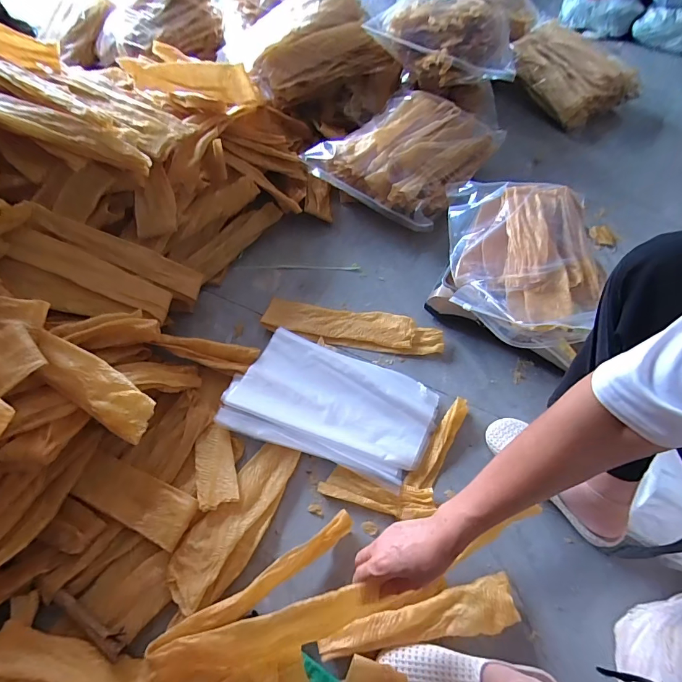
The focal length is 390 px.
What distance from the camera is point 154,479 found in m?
0.62

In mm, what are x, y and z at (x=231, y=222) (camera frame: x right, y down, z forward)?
(-254, -274, 905)

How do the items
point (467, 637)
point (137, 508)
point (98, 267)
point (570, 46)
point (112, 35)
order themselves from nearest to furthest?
point (467, 637) → point (137, 508) → point (98, 267) → point (112, 35) → point (570, 46)

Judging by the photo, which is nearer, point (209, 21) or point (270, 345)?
point (270, 345)

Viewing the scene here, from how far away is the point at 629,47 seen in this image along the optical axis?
1623 mm

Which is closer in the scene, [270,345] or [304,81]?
[270,345]

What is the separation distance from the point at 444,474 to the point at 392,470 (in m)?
0.09

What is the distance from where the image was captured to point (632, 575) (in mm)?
590

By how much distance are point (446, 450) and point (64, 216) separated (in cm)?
81.9

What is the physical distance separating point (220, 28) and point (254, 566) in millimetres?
1679

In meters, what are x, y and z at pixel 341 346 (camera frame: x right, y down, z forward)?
(0.002, 0.011, 0.812)

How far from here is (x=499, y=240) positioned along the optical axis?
0.79 metres

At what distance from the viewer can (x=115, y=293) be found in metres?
0.72

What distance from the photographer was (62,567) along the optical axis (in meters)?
0.56

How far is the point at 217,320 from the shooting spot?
843 millimetres

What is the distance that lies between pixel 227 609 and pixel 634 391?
0.53 metres

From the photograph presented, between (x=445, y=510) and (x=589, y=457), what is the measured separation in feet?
0.55

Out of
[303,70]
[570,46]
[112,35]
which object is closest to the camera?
[303,70]

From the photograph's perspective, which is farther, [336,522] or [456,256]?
[456,256]

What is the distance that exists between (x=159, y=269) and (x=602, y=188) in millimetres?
1199

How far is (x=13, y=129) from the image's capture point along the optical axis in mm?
654

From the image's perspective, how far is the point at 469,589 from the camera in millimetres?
554

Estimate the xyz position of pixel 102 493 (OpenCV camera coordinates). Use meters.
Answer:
(-0.372, 0.238, 0.612)
